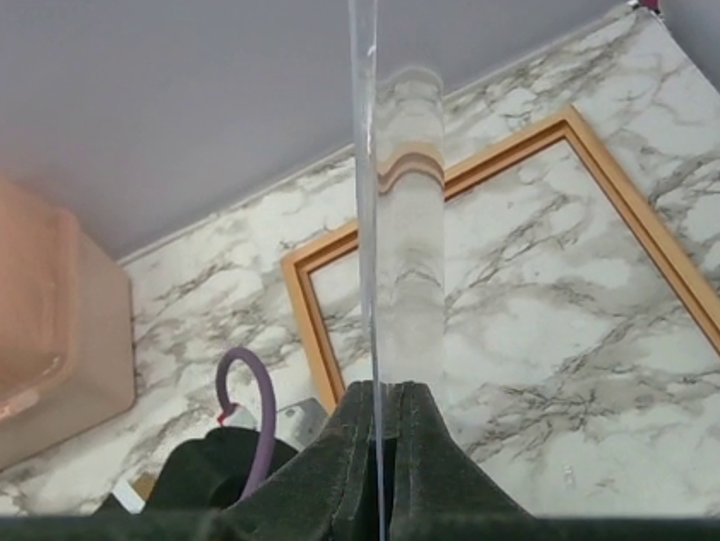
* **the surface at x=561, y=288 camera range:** 579 mm
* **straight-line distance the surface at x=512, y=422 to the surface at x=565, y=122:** 309 mm
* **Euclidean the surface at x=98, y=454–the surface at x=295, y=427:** 358 mm
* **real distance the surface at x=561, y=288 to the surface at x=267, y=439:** 327 mm
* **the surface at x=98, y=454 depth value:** 700 mm
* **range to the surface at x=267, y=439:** 355 mm
